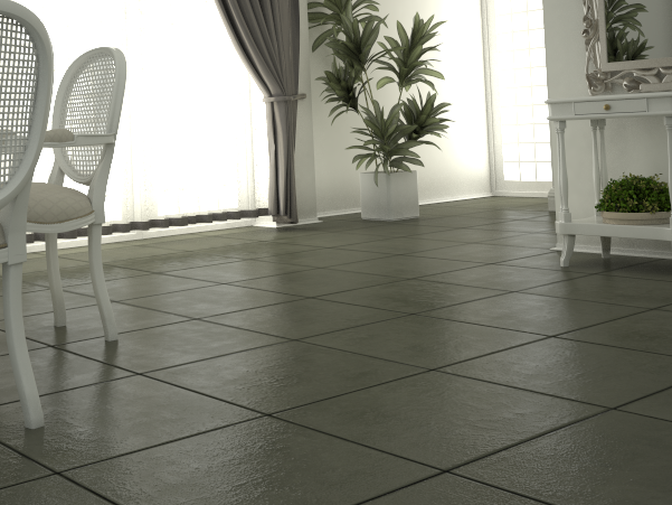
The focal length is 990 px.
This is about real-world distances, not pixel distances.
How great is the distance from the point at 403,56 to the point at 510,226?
5.65 feet

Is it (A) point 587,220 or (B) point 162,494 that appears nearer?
(B) point 162,494

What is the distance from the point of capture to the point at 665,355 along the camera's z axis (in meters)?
3.09

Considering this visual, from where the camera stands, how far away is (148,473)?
218 cm

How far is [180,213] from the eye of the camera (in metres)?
7.01

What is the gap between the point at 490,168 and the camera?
30.8 ft

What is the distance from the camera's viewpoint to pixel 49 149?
5.89m

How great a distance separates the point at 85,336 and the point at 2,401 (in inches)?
33.2

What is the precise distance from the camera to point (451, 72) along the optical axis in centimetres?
895

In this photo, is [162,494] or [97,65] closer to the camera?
[162,494]

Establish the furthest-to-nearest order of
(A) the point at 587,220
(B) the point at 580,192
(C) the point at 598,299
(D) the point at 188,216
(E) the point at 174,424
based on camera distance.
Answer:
(D) the point at 188,216, (B) the point at 580,192, (A) the point at 587,220, (C) the point at 598,299, (E) the point at 174,424

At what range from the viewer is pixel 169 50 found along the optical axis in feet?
21.2

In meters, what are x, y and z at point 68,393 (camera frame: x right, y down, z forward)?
(-0.76, 0.40, 2.84)

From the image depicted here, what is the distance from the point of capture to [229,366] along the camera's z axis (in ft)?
10.2

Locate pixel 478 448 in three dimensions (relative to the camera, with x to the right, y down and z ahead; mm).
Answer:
(307, 421, 2299)

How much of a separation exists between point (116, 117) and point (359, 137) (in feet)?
16.1

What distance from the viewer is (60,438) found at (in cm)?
243

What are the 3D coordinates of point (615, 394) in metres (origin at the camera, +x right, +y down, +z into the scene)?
(0.71, 0.35, 2.69)

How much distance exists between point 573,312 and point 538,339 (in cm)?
48

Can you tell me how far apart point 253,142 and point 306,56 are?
898 millimetres

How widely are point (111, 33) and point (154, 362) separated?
3.59 metres

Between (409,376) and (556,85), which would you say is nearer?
(409,376)

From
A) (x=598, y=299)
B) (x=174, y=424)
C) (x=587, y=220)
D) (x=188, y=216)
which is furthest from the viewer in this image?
(x=188, y=216)
